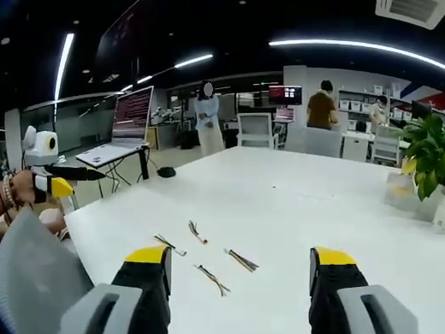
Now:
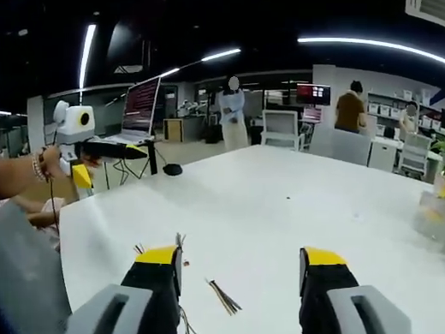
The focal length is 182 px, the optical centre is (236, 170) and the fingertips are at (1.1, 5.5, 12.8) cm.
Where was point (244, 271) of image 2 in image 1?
[253, 242]
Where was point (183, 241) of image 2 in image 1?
[196, 227]
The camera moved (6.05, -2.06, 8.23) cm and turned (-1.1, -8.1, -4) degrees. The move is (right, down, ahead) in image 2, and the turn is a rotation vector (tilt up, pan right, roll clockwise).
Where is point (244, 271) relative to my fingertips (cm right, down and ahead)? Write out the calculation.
Same point in image 1: (253, 242)
Lens distortion: too large to triangulate
Depth ≈ 27.2 cm
Right of the camera ≈ 1.3 cm
Down from the camera ≈ 16.9 cm
From the fingertips = (right, down, depth) - fingertips = (1.3, 16.9, 27.2) - (1.1, 5.5, 12.8) = (0.2, 11.4, 14.4) cm
Between the fingers? no
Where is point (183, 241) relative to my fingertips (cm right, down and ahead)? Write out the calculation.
Same point in image 1: (196, 227)
Lens distortion: small
Corrected for the turn = (196, 227) rotated by (1.1, 8.1, 4) degrees = (219, 220)
Parallax in x = 219 - 183 = 36 px
Pixels from centre = 219 - 236 = -17 px
Depth = (focal length * move right - pixels from centre * move ahead) / parallax = (182 * 6.05 - (-17) * 8.23) / 36 = (1101.1 - (-139.91)) / 36 = 1241.01 / 36 = 34.5 cm
Right of the camera ≈ -11.0 cm
Down from the camera ≈ 14.6 cm
From the fingertips = (right, down, depth) - fingertips = (-11.0, 14.6, 34.5) - (1.1, 5.5, 12.8) = (-12.1, 9.1, 21.7) cm
Between the fingers? no
